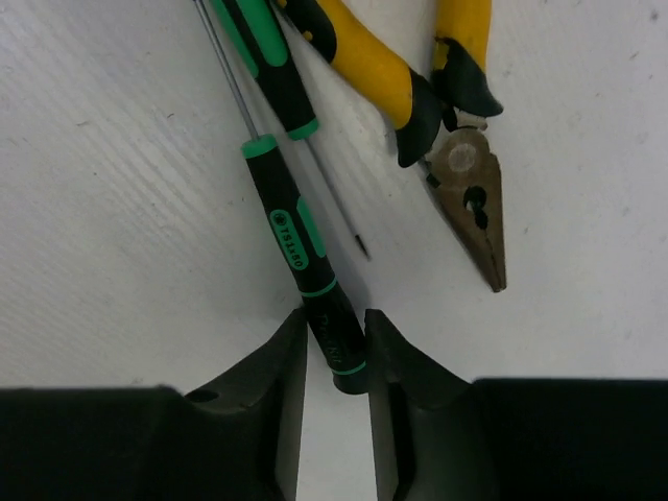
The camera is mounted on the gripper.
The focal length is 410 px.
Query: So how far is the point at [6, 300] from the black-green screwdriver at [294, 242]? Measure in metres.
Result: 0.092m.
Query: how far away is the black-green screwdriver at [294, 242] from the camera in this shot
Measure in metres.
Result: 0.122m.
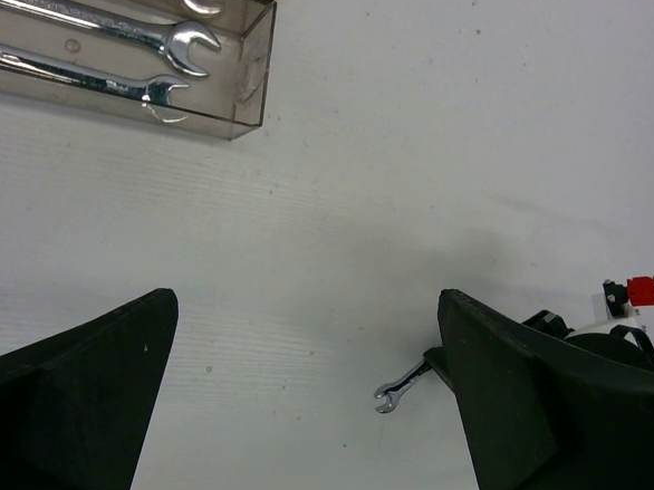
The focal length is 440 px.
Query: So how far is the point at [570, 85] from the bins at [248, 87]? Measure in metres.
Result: 0.399m.
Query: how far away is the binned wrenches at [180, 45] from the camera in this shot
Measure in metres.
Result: 0.303m.
